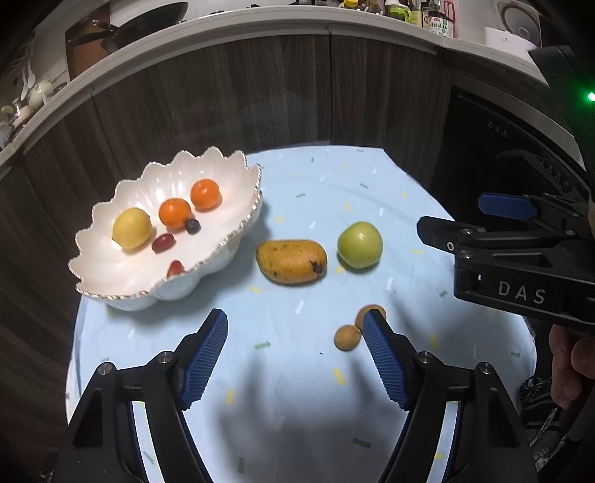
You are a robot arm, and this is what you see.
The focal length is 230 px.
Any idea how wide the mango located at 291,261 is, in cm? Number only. 4.5
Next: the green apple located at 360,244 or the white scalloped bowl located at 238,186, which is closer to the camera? green apple
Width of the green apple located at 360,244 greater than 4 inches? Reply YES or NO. NO
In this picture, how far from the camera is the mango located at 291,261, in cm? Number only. 21.4
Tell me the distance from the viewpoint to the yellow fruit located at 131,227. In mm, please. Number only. 244
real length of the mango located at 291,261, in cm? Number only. 6.9
